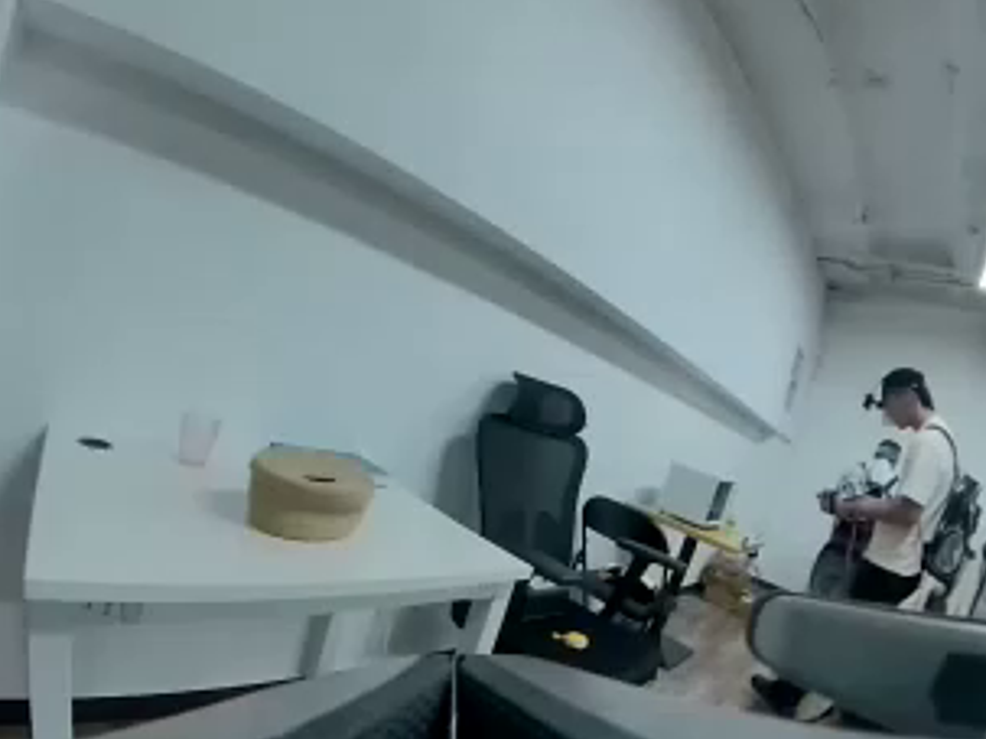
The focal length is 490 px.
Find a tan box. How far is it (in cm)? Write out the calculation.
Location: (310, 493)
Endpoints: (248, 487), (367, 502)
Apparent span = sqrt((367 - 248)^2 + (502 - 487)^2) = 120 px
Physical span: about 19.3 cm
Distance from the camera = focal length * physical span / apparent span = 490 * 19.3 / 120 = 78.8 cm
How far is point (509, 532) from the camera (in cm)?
152.1
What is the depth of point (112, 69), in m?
0.75
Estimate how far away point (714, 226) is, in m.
2.21
